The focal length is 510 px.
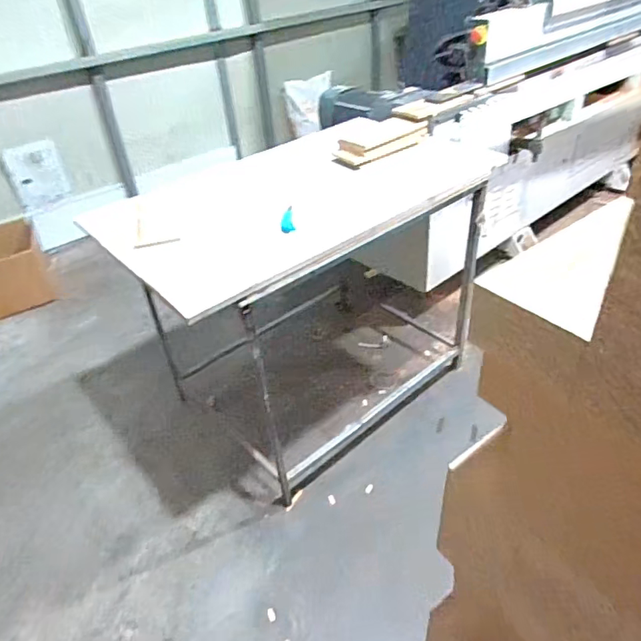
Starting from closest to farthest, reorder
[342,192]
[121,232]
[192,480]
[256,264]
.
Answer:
[256,264]
[121,232]
[342,192]
[192,480]

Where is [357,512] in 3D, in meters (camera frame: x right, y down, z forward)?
(0.130, 0.677, 1.798)

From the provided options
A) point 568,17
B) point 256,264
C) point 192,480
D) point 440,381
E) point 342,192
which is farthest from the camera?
point 568,17

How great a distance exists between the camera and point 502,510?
0.732 meters

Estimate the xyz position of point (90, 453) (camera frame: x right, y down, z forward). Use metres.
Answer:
(-0.898, 0.518, 1.991)

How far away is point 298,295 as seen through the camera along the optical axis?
2551 mm

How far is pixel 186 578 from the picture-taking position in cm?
162.5

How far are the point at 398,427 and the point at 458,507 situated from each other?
118.8 cm

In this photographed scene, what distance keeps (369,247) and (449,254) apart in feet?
1.697

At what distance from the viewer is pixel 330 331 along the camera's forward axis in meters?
2.617

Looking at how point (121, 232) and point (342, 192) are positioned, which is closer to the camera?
point (121, 232)

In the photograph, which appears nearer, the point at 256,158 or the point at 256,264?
the point at 256,264

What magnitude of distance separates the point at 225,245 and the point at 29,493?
1.324 m

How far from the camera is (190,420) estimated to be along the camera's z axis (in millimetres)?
2064

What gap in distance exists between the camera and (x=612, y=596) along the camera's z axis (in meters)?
0.625

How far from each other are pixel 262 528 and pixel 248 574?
0.155 m

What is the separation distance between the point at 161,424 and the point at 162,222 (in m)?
0.883

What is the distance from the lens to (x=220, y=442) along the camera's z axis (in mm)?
2020

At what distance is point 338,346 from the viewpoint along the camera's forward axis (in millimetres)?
2573

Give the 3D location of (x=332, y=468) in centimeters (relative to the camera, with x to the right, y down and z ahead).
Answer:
(4.5, 54.6, 188.0)

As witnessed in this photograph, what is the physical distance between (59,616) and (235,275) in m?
1.234

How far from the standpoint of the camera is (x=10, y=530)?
1849 millimetres

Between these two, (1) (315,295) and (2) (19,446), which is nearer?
(2) (19,446)
